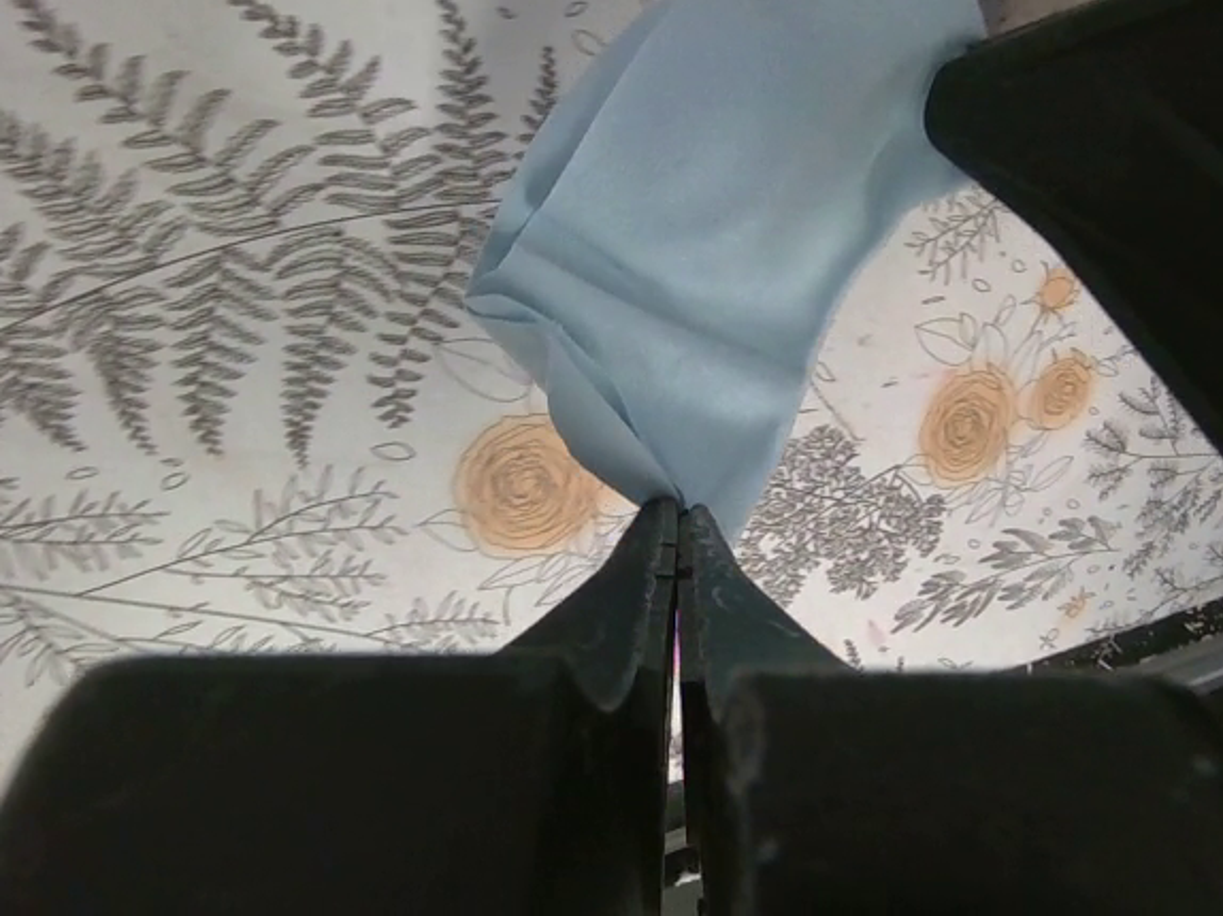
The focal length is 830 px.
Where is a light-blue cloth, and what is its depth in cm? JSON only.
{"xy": [697, 203], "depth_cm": 13.5}
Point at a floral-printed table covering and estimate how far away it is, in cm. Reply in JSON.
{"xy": [271, 101], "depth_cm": 16.7}
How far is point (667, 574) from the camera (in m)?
0.107
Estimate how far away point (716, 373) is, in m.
0.143
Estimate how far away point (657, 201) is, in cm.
13.5
